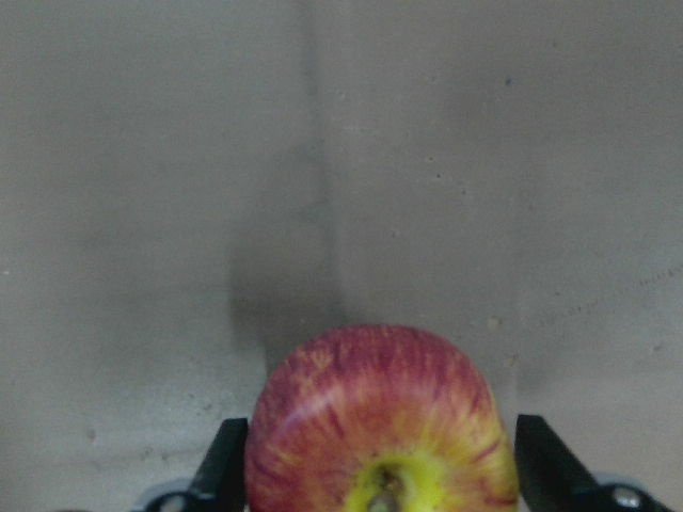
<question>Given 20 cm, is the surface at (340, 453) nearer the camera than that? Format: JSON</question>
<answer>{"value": true}</answer>
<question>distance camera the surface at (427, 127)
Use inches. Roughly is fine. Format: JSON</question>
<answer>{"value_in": 6}</answer>
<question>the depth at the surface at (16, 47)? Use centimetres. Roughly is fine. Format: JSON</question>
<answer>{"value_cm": 15}</answer>
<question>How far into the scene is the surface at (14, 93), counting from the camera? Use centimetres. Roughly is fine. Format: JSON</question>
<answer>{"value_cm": 15}</answer>
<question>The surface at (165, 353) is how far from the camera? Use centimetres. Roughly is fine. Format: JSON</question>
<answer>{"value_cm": 16}</answer>
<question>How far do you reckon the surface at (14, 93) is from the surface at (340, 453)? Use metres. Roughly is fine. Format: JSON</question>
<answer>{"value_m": 0.15}</answer>
